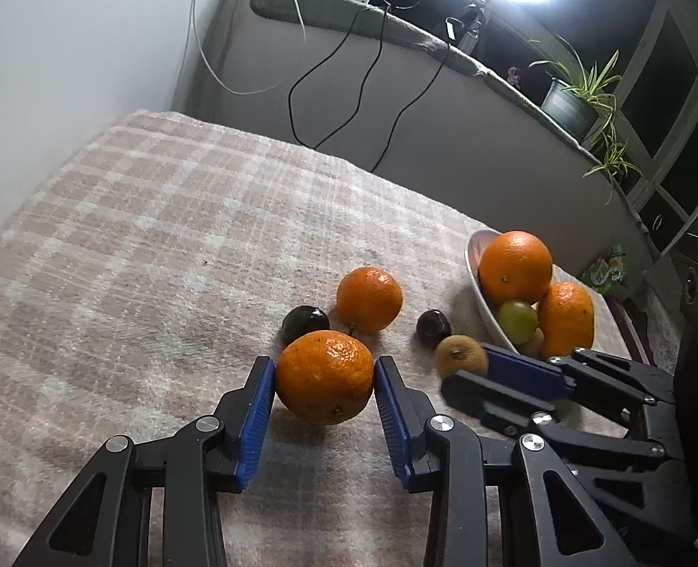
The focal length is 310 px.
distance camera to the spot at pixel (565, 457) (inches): 2.9
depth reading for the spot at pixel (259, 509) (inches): 3.8
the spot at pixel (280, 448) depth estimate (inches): 4.7
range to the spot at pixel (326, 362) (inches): 4.2
